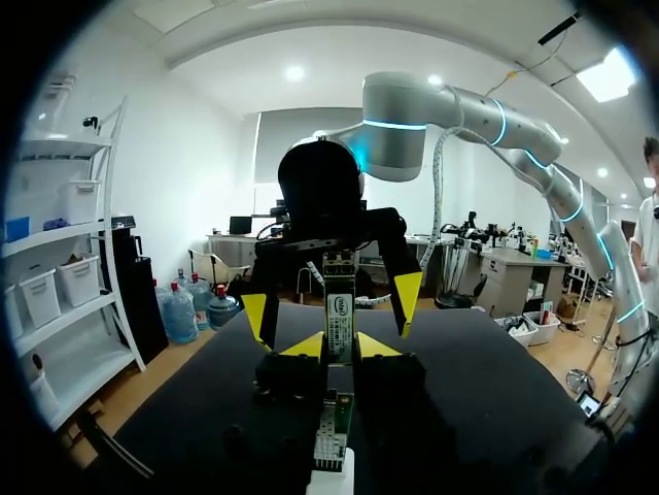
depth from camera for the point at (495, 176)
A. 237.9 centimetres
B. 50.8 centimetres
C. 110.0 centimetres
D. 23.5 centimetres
A
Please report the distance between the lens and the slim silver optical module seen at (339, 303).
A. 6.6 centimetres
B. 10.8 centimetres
B
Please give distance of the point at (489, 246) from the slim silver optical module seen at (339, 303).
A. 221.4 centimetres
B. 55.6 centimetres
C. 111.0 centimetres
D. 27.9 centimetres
A
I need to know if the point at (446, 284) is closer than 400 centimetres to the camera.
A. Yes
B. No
A
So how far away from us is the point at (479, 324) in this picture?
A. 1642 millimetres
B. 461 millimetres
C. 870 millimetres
B
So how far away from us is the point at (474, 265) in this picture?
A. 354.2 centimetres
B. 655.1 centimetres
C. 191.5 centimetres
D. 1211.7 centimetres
C
